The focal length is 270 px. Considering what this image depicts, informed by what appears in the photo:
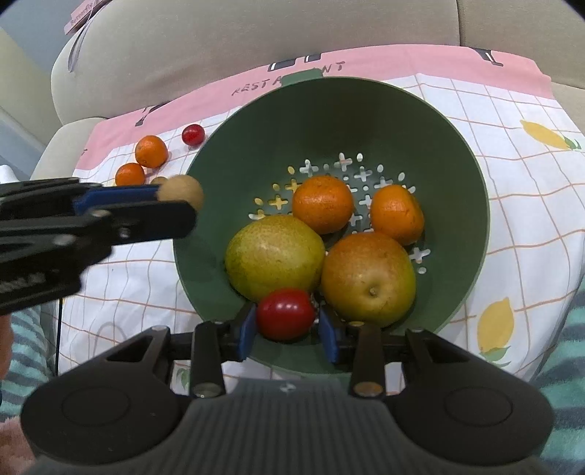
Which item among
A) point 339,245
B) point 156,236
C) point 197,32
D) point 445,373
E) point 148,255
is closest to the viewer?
point 445,373

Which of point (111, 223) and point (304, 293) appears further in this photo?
point (304, 293)

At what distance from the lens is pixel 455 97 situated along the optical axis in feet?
0.75

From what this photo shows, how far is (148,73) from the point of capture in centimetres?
40.4

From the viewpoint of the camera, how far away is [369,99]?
173 mm

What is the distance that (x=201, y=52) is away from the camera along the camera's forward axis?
366mm

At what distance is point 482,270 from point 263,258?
158mm

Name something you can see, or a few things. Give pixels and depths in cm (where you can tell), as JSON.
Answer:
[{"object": "russet pear", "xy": [367, 279], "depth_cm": 13.8}, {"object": "checked tablecloth", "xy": [529, 190]}, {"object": "green colander", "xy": [471, 204], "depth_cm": 12.9}, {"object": "red cherry tomato", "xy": [285, 319], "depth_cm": 12.9}, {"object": "green pear", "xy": [274, 255], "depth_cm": 16.9}]

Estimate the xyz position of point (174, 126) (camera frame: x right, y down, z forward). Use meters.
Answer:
(-0.178, -0.186, 0.371)

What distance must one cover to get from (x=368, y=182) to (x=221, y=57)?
0.35 meters

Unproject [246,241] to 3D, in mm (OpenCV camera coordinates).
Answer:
(-27, -3, 175)

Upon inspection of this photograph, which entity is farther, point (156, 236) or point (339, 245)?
point (339, 245)

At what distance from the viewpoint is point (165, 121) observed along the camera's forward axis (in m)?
0.39

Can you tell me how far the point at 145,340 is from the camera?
8.0 centimetres

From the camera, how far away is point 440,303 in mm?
126

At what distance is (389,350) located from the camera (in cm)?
8.7

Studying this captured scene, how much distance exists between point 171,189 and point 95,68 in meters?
0.59

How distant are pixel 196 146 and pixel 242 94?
0.343 ft
